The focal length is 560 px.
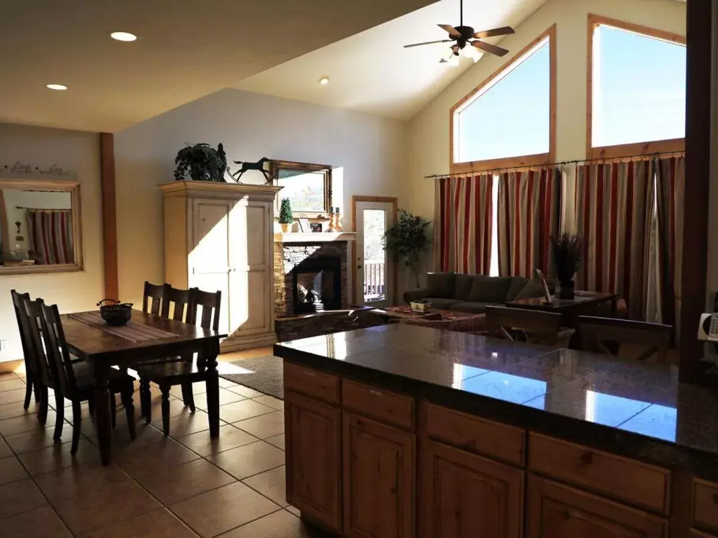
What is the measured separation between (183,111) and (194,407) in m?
3.86

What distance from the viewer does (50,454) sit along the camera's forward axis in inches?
140

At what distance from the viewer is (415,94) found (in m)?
8.68

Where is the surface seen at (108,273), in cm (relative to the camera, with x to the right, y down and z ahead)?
(-277, 5, 616)

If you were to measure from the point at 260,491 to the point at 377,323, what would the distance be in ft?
15.7

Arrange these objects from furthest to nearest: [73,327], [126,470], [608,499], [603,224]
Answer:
1. [603,224]
2. [73,327]
3. [126,470]
4. [608,499]

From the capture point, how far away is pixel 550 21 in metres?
7.46

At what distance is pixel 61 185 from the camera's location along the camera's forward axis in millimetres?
5822

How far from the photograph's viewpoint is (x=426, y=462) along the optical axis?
2.01 metres

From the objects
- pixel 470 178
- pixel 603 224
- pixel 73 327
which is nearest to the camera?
pixel 73 327

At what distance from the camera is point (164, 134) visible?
21.5 feet

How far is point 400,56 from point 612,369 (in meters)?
6.28

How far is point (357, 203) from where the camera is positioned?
8.75 meters

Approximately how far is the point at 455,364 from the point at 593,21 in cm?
648

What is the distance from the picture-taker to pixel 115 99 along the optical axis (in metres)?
4.54

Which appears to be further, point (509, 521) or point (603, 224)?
point (603, 224)

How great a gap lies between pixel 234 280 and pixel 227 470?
346cm

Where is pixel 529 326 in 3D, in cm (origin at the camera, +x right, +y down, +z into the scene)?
(89, 30, 291)

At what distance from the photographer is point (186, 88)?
168 inches

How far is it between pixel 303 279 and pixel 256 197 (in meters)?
1.60

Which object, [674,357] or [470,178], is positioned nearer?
[674,357]

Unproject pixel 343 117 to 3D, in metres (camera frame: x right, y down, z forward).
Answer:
(-0.24, -2.32, 8.52)

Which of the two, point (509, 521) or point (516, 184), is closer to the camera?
point (509, 521)
